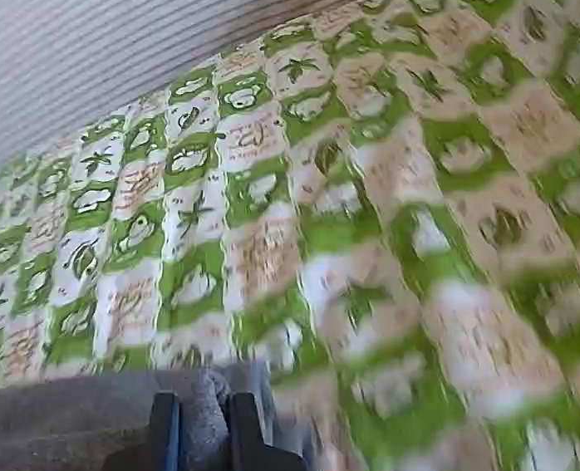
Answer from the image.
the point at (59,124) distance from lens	49 cm
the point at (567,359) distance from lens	16 cm
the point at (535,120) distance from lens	23 cm
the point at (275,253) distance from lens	24 cm
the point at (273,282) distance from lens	23 cm
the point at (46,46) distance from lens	45 cm
